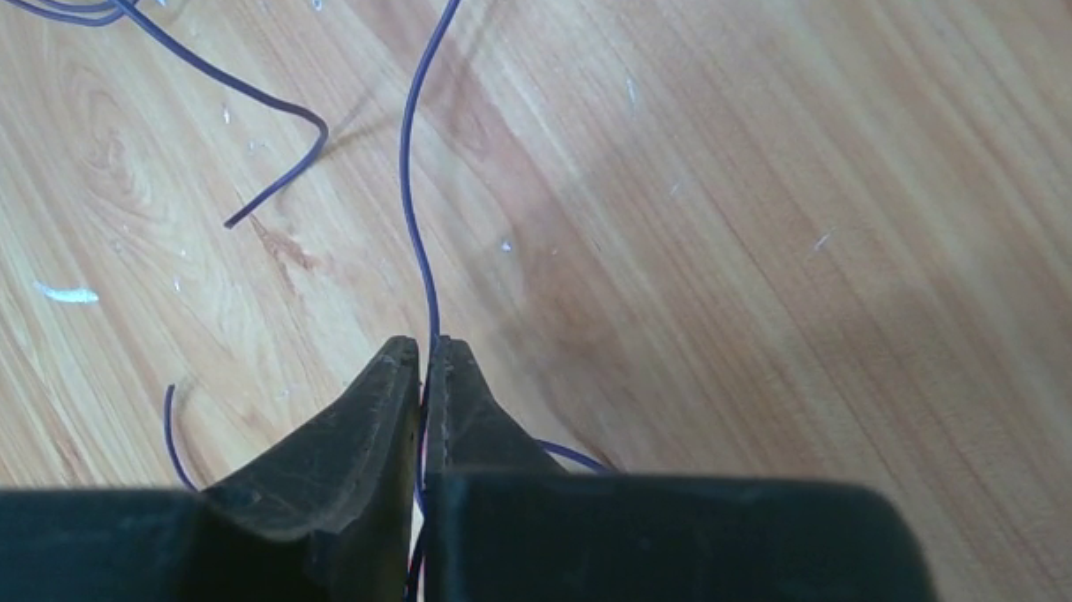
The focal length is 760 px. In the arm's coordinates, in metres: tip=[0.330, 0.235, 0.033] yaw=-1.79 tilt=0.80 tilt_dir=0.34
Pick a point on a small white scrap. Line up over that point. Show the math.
Small white scrap: pixel (67, 295)
Spot straight below the gripper: (468, 328)
Error right in the picture ≈ -0.150 m
Error up in the picture ≈ -0.012 m (as if seen from straight overhead; perspective puts the point's pixel above the landing spot)
Picture right, in the arm's axes = (cos(yaw), sin(yaw)) = (cos(-1.79), sin(-1.79)) = (-0.217, -0.976)
Picture up, in the arm's axes = (-sin(yaw), cos(yaw)) = (0.976, -0.217)
Move = error right · picture right + error up · picture up = -0.150 · (-0.217, -0.976) + (-0.012) · (0.976, -0.217) = (0.021, 0.149) m
New position = tip + move = (0.330, 0.235) + (0.021, 0.149) = (0.351, 0.384) m
Distance to move = √(0.021² + 0.149²) = 0.150 m
Lined up already (within 0.02 m)? 0.150 ≥ 0.02, so no
